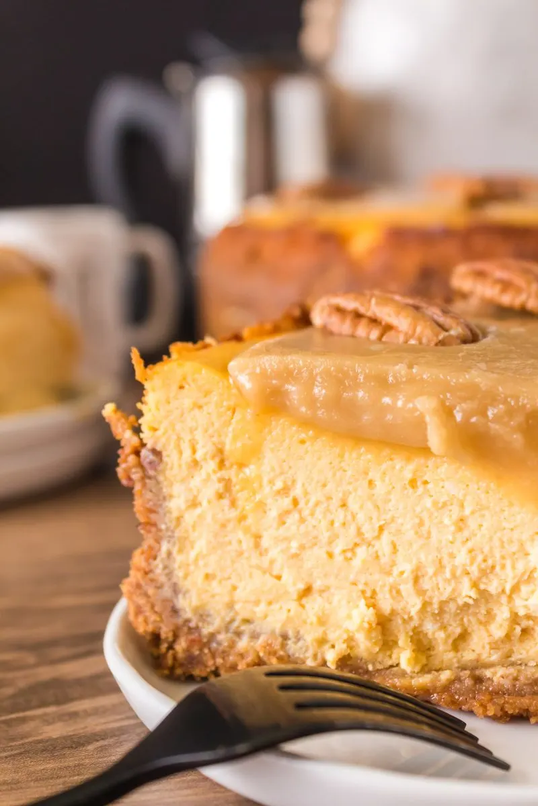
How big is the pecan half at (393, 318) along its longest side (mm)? 32 mm
